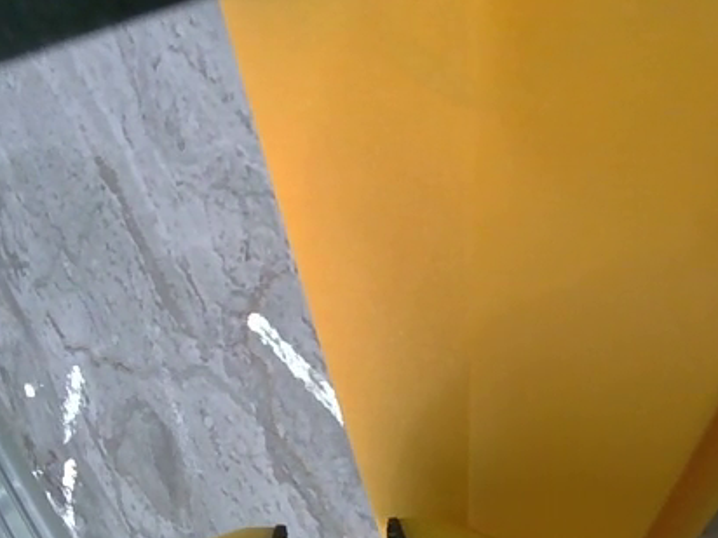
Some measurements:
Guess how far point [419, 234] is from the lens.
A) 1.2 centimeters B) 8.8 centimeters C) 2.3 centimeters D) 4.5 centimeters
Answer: B
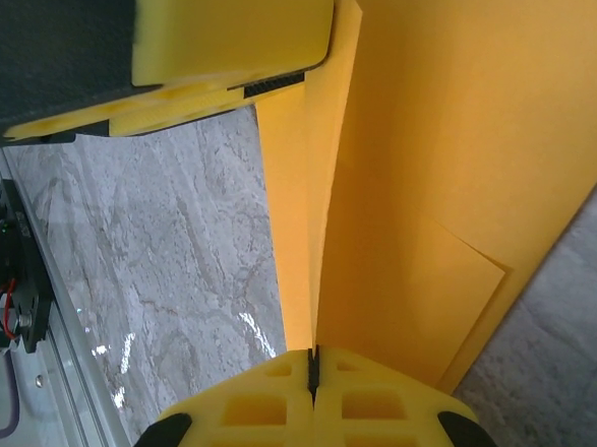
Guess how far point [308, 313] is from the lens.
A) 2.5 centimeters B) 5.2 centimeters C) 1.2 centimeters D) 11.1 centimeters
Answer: D
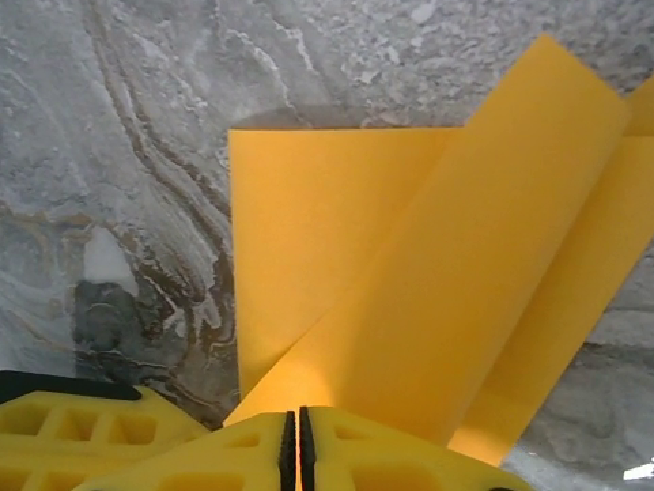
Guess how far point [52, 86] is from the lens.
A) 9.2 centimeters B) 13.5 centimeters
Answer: B
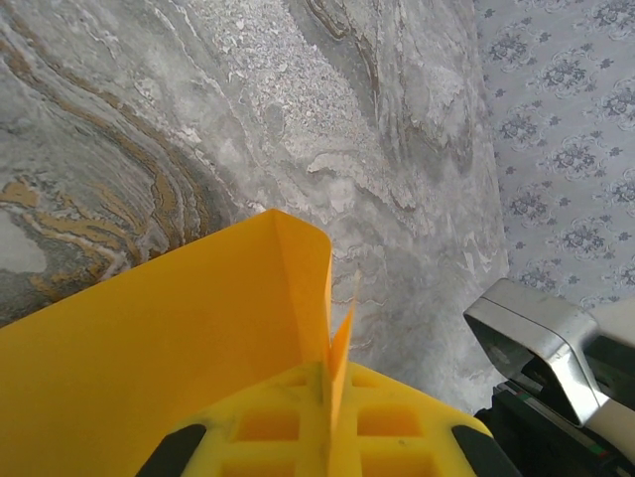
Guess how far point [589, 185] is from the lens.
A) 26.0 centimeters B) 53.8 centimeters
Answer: B
